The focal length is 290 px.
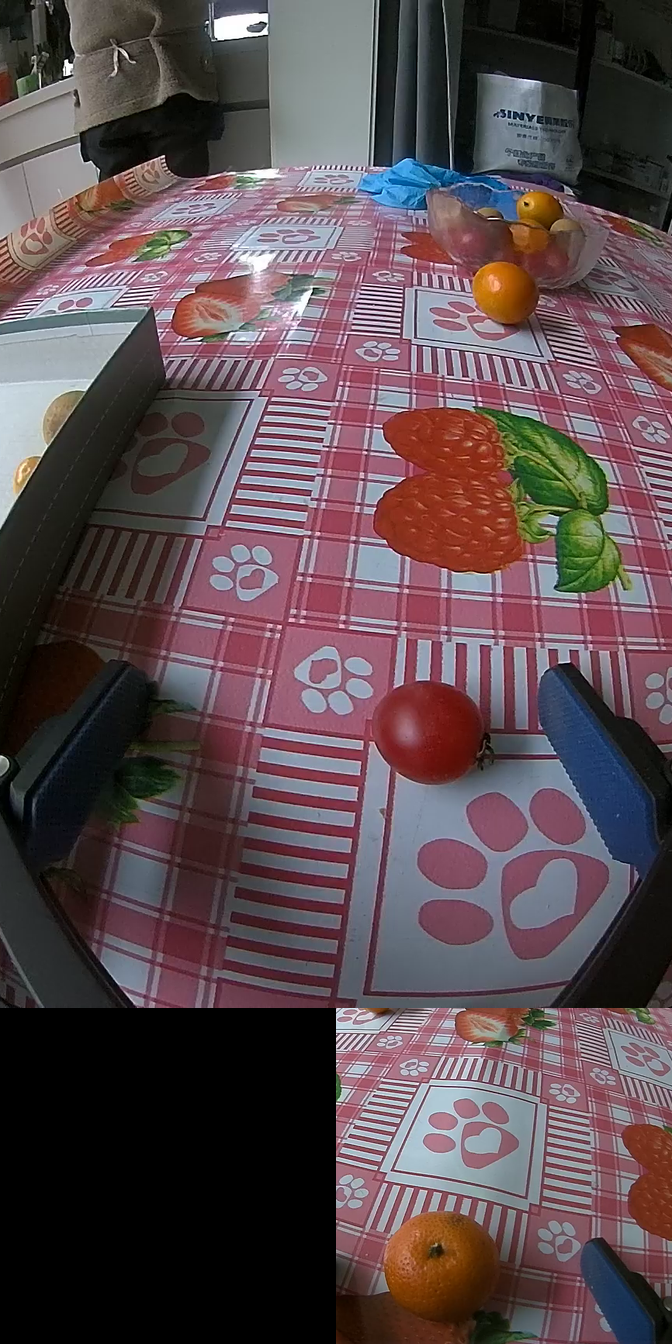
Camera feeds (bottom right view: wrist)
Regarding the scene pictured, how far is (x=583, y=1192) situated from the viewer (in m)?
0.14

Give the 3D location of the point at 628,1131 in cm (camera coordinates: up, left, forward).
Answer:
(2.6, -7.7, 16.6)

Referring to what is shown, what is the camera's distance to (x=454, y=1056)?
0.18 m

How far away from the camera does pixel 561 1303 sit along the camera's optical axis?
10.9 cm

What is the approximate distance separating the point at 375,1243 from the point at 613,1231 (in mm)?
106

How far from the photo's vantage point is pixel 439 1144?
14.2 centimetres

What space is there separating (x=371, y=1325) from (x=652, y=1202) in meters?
0.14

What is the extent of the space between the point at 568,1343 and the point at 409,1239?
2.91 inches

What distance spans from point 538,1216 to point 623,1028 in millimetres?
224

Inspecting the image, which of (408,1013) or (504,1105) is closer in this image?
(504,1105)

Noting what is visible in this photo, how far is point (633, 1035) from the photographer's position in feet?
0.79

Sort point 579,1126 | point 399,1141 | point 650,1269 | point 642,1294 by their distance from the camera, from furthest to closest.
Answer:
point 579,1126
point 399,1141
point 650,1269
point 642,1294

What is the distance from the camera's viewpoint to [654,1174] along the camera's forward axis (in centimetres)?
15.1

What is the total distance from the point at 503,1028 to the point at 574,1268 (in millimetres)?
182

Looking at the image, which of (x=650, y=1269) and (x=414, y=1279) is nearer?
(x=414, y=1279)

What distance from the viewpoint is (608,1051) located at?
0.21m

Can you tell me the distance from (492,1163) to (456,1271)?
0.07 meters

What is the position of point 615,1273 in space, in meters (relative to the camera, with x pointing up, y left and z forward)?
(-0.032, -0.037, 0.088)

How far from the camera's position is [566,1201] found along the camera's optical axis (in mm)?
135

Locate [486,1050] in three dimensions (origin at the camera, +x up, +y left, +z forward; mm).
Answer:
(86, 10, 190)

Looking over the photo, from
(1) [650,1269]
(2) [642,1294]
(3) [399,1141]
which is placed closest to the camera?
(2) [642,1294]

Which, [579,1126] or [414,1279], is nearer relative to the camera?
[414,1279]

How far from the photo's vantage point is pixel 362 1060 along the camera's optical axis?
0.571 feet
